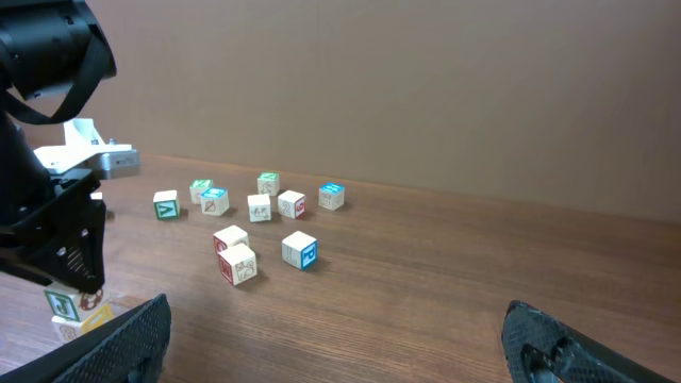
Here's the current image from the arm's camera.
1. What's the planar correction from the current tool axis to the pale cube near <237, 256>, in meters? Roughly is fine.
0.11 meters to the left / 0.15 meters down
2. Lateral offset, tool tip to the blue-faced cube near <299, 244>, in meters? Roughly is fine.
0.05 meters to the left
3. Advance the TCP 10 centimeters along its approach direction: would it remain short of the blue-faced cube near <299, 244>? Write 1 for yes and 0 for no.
1
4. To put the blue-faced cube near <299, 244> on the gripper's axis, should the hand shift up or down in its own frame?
down
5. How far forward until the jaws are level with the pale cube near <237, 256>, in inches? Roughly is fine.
approximately 9 inches
